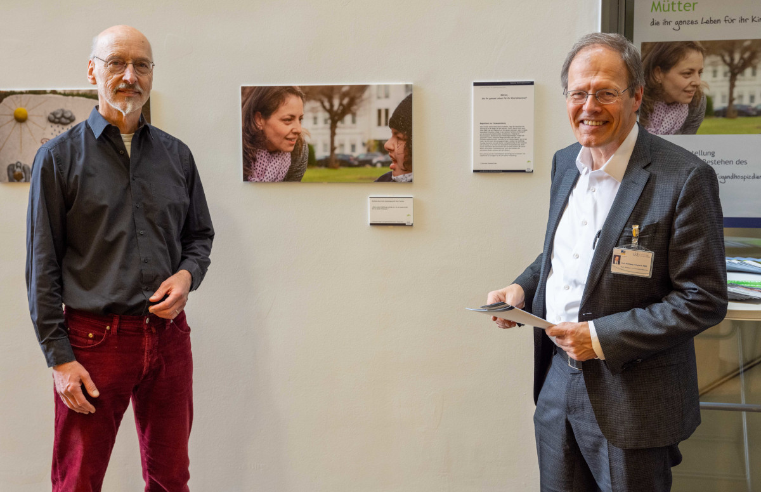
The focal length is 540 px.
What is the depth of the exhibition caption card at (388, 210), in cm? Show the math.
Endpoints: (368, 210), (413, 211)
True size ≈ 17.9 cm
Size in pixels = √((413 − 368)² + (211 − 210)²) = 45 px
Depth = focal length × true size ÷ size in pixels = 540 × 17.9 ÷ 45 = 214.8 cm
